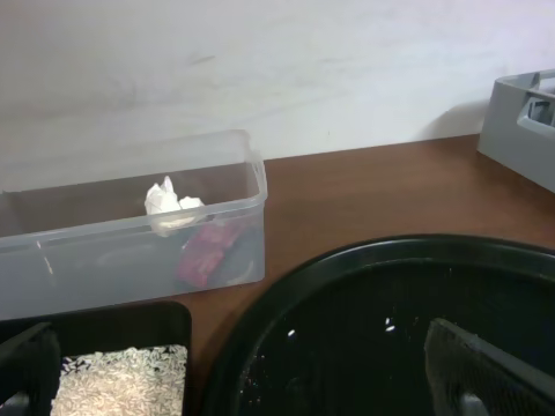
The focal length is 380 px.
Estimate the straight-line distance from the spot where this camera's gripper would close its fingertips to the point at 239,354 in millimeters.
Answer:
200

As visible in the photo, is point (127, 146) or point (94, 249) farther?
point (127, 146)

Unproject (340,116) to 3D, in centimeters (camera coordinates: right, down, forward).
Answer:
(9.9, -14.6, 60.9)

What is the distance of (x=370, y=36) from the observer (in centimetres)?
55.5

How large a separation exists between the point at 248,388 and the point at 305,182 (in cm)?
33.5

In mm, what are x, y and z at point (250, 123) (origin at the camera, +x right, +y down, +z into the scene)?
(-44, -136, 599)

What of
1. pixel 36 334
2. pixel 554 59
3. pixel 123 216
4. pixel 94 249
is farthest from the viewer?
pixel 554 59

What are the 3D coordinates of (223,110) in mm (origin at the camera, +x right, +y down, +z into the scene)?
(-85, -153, 584)

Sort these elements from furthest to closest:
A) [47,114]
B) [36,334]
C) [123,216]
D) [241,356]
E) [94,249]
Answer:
[47,114]
[123,216]
[94,249]
[241,356]
[36,334]

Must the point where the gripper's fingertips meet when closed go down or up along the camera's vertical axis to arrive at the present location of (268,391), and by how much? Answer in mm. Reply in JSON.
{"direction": "down", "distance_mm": 96}

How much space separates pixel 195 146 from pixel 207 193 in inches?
2.74

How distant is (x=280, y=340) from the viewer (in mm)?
301

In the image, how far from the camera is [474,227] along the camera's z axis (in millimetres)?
426

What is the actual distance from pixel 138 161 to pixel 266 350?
29.4 centimetres

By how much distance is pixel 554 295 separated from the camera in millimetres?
328

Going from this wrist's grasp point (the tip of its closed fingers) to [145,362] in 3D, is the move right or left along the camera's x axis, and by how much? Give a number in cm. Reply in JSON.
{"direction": "left", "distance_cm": 9.6}

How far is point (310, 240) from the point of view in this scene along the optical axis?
425 mm

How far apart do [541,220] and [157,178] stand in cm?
44.4

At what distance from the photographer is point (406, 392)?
0.261 m

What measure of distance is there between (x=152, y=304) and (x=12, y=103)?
462mm

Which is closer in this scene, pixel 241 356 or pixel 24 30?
pixel 241 356

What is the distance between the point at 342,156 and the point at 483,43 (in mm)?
259

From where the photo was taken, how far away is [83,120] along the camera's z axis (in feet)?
1.855

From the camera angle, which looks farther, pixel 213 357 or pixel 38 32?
pixel 38 32

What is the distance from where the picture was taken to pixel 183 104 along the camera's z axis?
572mm

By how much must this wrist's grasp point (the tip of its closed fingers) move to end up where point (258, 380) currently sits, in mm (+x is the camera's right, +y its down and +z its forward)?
(-5, 92, 177)

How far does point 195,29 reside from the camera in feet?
1.714
